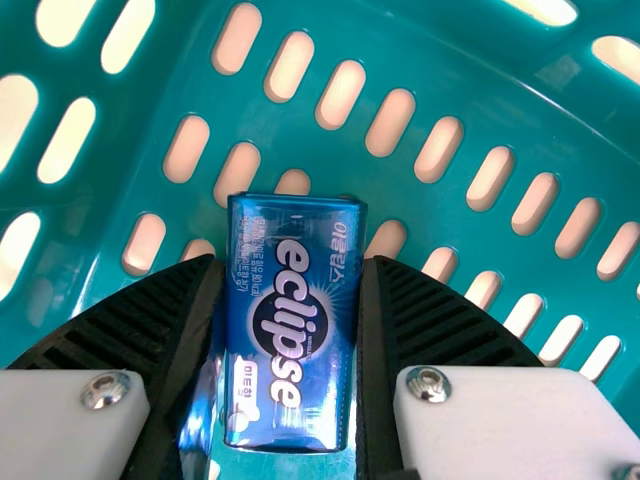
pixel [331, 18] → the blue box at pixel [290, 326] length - 4 inches
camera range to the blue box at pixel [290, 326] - 4 inches
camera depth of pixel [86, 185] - 4 inches
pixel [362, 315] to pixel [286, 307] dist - 1 inch
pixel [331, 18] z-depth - 4 inches
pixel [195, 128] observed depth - 5 inches
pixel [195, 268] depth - 5 inches
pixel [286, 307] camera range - 4 inches
